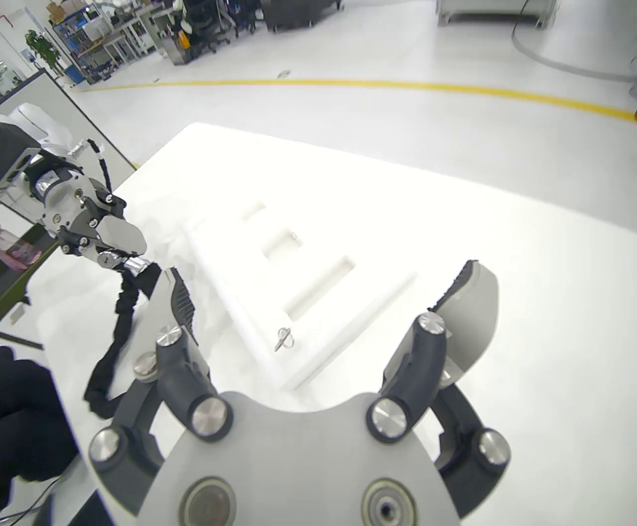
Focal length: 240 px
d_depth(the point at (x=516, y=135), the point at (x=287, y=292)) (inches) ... 33.2
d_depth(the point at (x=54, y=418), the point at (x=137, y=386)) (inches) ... 16.7
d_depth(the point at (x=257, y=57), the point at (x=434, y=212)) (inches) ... 93.9
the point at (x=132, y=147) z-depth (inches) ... 92.5
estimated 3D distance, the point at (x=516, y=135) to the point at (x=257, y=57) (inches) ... 112.3
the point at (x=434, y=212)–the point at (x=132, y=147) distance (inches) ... 118.0
